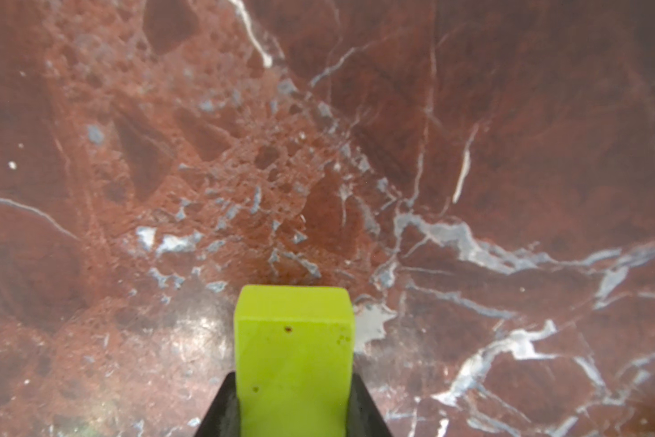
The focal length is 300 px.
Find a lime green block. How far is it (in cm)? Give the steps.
Position in the image: (292, 324)
Opposite edges: (237, 382), (350, 382)
Apparent size = 350 - 237 = 113 px
Physical size ≈ 3.0 cm
Depth = focal length * physical size / apparent size = 300 * 3.0 / 113 = 8.0 cm
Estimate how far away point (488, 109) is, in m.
0.08
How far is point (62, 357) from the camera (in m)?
0.10
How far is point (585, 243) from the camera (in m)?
0.09
